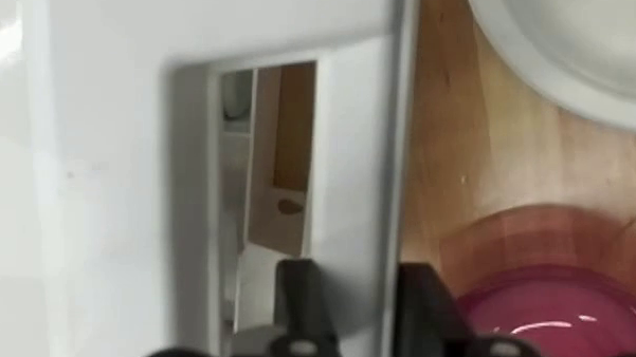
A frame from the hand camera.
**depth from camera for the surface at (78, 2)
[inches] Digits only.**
5.8

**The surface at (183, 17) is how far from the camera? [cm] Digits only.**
14.4

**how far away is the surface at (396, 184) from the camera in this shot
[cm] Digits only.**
15.4

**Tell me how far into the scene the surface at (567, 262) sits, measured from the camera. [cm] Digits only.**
33.5

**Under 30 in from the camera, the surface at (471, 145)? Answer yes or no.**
yes

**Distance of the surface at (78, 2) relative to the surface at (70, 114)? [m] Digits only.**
0.022

